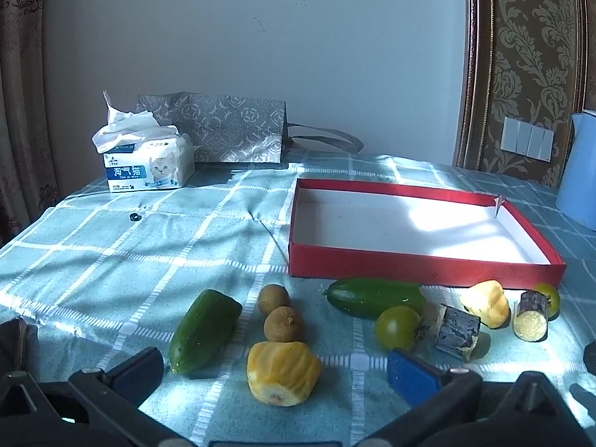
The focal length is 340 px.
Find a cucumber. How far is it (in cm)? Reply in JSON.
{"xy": [204, 336], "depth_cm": 21.6}
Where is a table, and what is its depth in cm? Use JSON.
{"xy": [103, 251], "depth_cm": 34.9}
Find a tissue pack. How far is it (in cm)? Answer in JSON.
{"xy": [147, 159], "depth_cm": 47.6}
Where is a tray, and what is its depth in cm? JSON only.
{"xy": [423, 269], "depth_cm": 28.9}
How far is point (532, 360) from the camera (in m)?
0.21
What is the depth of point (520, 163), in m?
0.70
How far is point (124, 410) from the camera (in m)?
0.07
